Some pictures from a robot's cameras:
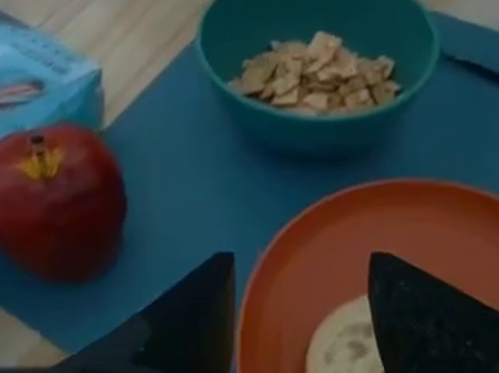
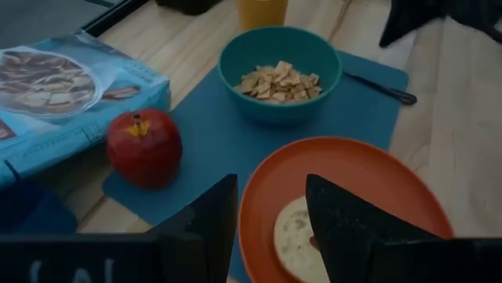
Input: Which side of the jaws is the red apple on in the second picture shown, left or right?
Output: left
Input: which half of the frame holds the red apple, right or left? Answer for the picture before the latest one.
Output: left
